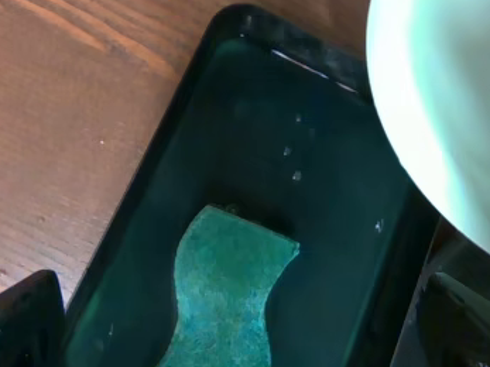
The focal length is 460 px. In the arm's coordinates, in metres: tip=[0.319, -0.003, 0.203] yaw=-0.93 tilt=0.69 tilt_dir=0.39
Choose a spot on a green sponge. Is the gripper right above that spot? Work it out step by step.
Green sponge: pixel (218, 304)
Spot straight below the gripper: (175, 252)
Offset right in the image: about 0.026 m
Offset up in the image: about -0.029 m
Image right, in the arm's axes = (cos(yaw), sin(yaw)) = (cos(-0.93), sin(-0.93)) = (0.598, -0.802)
Image up, in the arm's axes = (-sin(yaw), cos(yaw)) = (0.802, 0.598)
Move = offset right * image right + offset up * image up = 0.026 * (0.598, -0.802) + (-0.029) * (0.802, 0.598) = (-0.008, -0.038) m
Goal = tip + move = (0.319, -0.003) + (-0.008, -0.038) = (0.311, -0.041) m
Distance to move = sqrt((-0.008)^2 + (-0.038)^2) = 0.039 m
Lined up (within 0.02 m)? 0.039 >= 0.02, so no
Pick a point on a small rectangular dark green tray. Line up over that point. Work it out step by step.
Small rectangular dark green tray: pixel (223, 120)
Spot straight below the gripper: (175, 252)
Offset right in the image: about 0.031 m
Offset up in the image: about 0.088 m
Image right, in the arm's axes = (cos(yaw), sin(yaw)) = (cos(-0.93), sin(-0.93)) = (0.598, -0.802)
Image up, in the arm's axes = (-sin(yaw), cos(yaw)) = (0.802, 0.598)
Move = offset right * image right + offset up * image up = 0.031 * (0.598, -0.802) + 0.088 * (0.802, 0.598) = (0.089, 0.028) m
Goal = tip + move = (0.319, -0.003) + (0.089, 0.028) = (0.408, 0.025) m
Distance to move = sqrt(0.089^2 + 0.028^2) = 0.093 m
Already lined up (within 0.02 m)? 0.093 >= 0.02, so no
